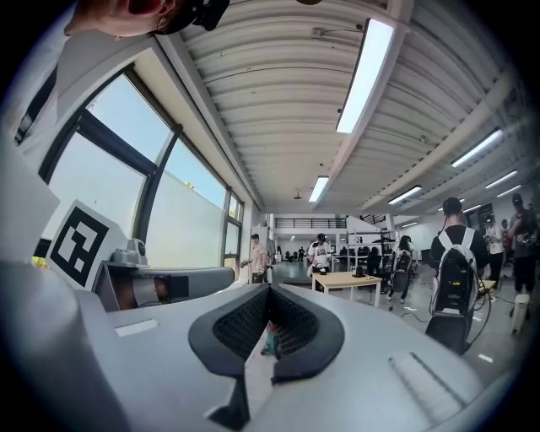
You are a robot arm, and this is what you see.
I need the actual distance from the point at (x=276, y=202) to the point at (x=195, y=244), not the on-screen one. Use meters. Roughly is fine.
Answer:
about 3.0 m
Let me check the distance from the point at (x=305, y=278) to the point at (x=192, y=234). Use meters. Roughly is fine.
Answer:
about 3.6 m
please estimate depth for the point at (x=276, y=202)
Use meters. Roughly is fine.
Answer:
about 4.2 m
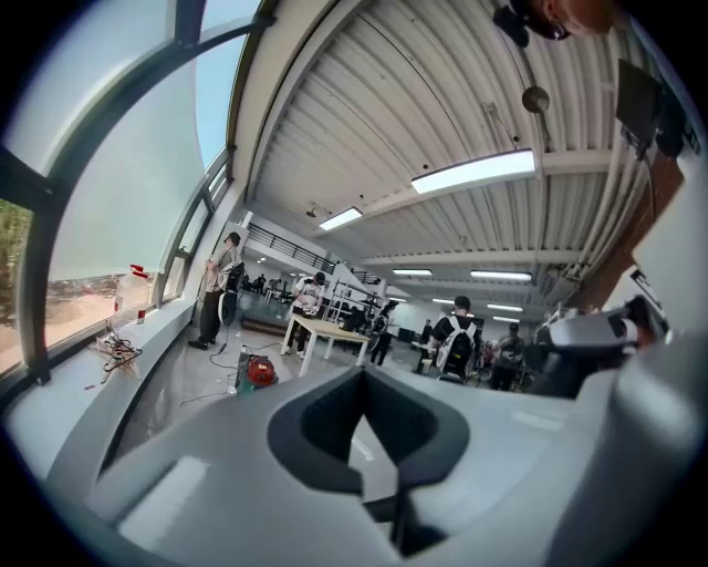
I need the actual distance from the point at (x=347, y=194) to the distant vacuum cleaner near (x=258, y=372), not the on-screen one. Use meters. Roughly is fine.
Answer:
about 2.6 m
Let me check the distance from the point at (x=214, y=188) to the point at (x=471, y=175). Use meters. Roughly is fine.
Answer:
about 3.3 m
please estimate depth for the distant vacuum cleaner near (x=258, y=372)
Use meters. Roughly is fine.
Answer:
about 1.1 m
